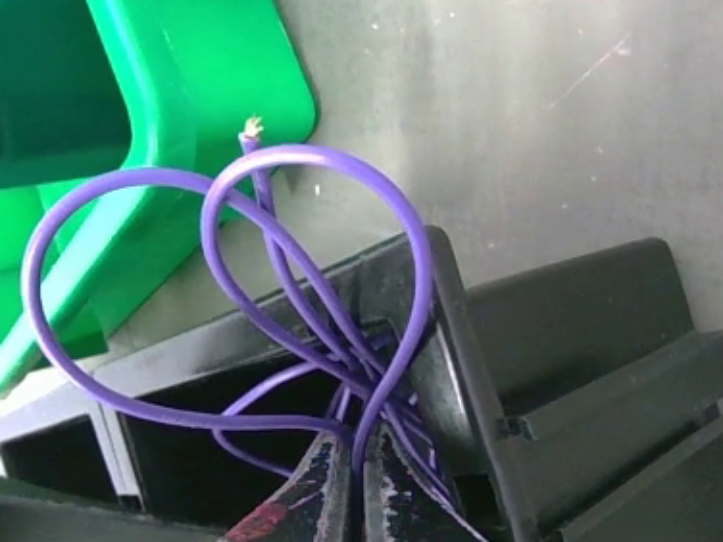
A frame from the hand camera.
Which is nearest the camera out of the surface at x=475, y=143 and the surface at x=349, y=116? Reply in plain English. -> The surface at x=475, y=143, by the look of it.
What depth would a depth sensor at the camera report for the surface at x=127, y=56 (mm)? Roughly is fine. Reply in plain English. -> It's roughly 176 millimetres from the lens.
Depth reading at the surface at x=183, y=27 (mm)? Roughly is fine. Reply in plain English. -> Roughly 197 millimetres from the viewpoint.
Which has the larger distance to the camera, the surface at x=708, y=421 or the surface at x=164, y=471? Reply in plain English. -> My answer is the surface at x=164, y=471.
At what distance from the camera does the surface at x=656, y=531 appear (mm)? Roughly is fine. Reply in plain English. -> Approximately 120 millimetres.
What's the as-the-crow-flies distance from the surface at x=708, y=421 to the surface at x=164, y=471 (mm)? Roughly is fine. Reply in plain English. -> 122 millimetres or so.
